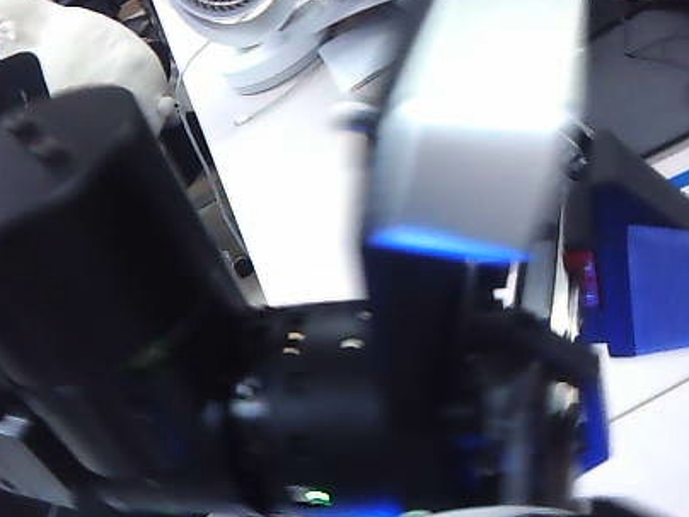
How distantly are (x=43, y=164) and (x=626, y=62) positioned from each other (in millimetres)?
811

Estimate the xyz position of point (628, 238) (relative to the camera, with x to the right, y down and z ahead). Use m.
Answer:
(0.069, -0.005, 0.196)

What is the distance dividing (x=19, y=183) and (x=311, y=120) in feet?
3.33

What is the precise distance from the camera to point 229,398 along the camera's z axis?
19.0 cm

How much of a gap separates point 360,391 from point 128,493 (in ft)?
0.27

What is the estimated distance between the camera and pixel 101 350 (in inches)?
6.84

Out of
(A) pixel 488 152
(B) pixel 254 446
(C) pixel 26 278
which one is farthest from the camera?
(B) pixel 254 446

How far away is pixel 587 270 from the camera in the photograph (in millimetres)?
208

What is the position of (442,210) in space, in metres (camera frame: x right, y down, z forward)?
(0.015, -0.007, 0.118)

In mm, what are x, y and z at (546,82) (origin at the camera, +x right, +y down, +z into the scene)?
(28, -24, 111)

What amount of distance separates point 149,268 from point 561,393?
9.7 cm

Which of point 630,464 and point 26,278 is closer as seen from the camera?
point 26,278

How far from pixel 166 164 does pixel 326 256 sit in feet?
2.24

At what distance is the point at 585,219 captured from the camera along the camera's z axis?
0.20 metres

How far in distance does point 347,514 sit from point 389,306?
0.211ft

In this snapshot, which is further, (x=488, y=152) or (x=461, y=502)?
(x=461, y=502)

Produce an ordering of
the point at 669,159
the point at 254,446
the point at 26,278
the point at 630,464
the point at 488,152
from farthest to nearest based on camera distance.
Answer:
the point at 669,159 > the point at 630,464 > the point at 254,446 > the point at 26,278 > the point at 488,152

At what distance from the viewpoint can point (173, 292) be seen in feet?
0.60

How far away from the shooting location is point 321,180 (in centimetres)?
101.1

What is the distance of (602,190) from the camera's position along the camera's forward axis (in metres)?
0.19

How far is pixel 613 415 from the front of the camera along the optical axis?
55.2cm

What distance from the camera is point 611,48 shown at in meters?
0.90
